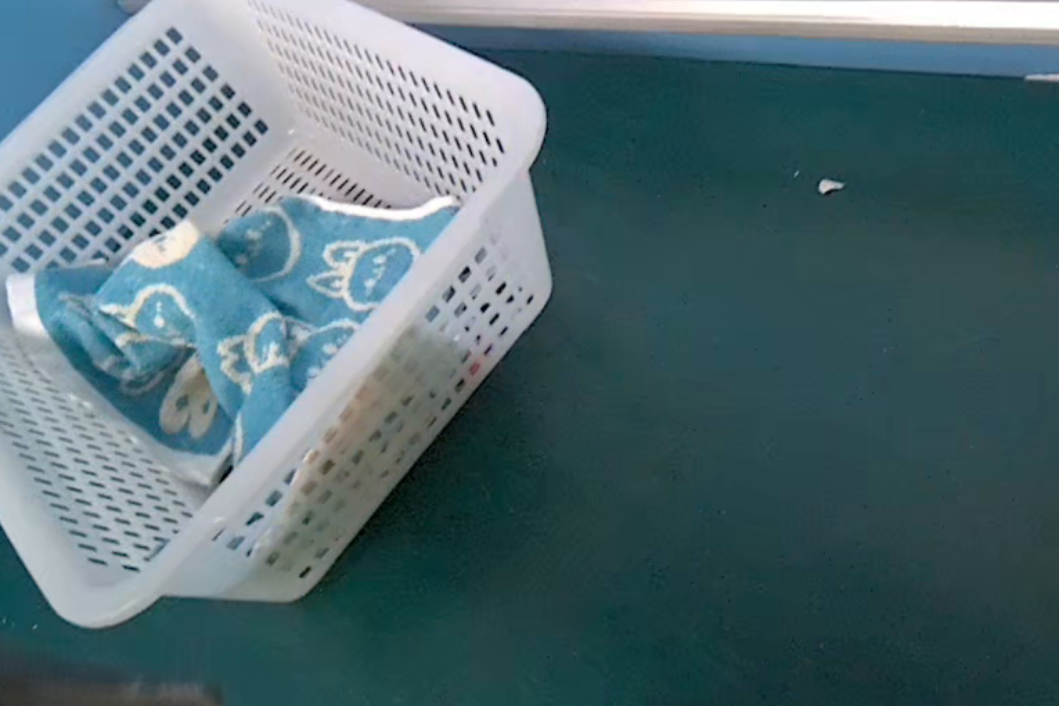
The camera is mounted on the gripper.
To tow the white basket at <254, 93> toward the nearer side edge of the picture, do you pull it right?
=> no
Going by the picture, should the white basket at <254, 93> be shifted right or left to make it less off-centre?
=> right
